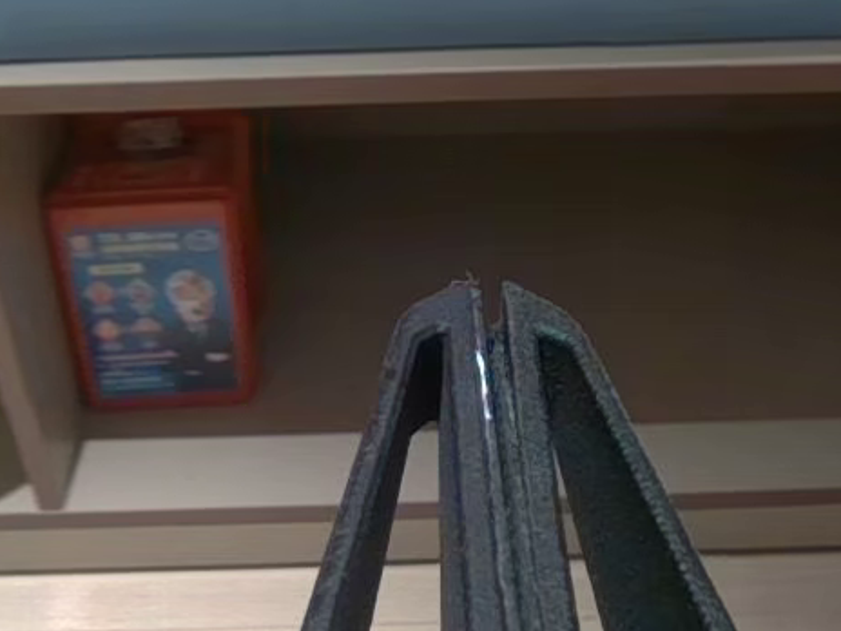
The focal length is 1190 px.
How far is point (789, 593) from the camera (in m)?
0.904
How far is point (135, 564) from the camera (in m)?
0.926
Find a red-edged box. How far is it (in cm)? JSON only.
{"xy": [149, 205], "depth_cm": 83.8}
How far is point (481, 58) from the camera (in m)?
0.662
